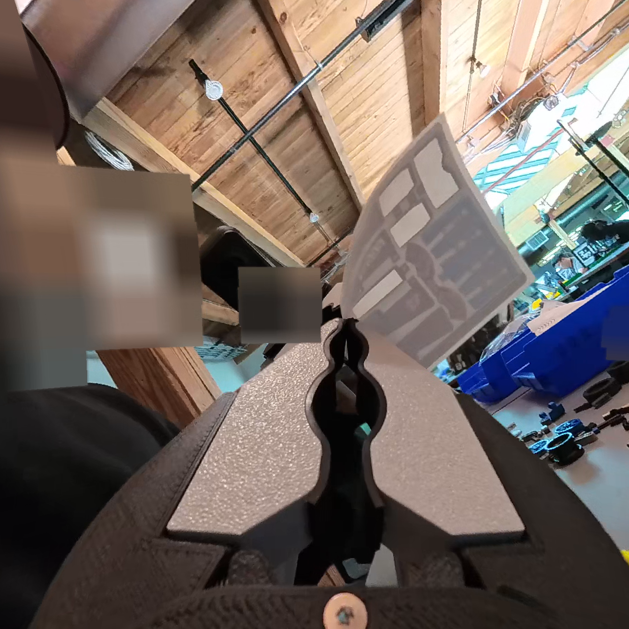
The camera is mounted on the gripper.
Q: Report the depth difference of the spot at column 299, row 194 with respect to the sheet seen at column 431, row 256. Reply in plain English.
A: 446.2 centimeters more distance.
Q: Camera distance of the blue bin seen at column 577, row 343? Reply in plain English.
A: Roughly 56.1 centimeters.
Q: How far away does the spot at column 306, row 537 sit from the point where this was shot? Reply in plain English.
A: Roughly 7.2 centimeters.
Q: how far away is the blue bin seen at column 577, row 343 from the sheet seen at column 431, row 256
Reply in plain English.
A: About 58.4 centimeters, straight-line.
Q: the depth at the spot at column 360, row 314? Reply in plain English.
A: Depth: 12.9 centimeters.
